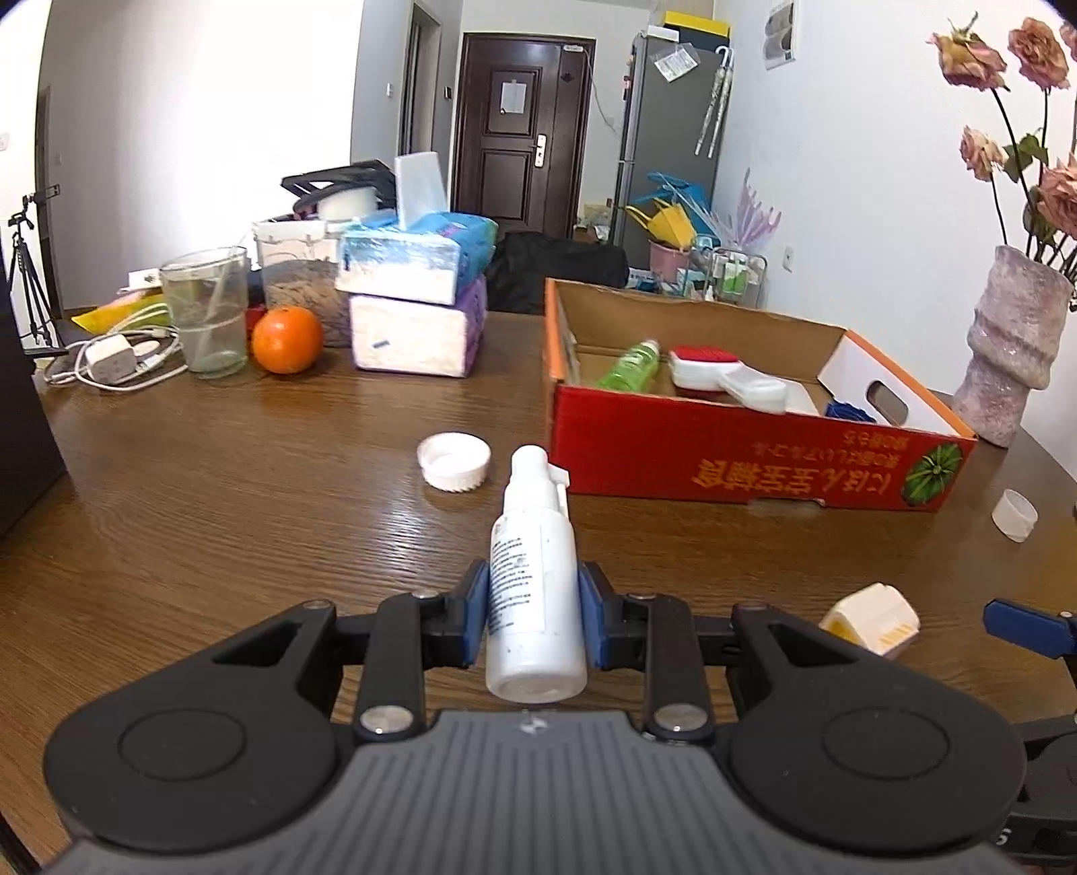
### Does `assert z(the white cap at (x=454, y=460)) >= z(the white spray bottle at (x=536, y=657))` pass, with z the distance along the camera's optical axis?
yes

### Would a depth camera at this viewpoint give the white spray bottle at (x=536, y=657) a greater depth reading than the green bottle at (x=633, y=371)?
no

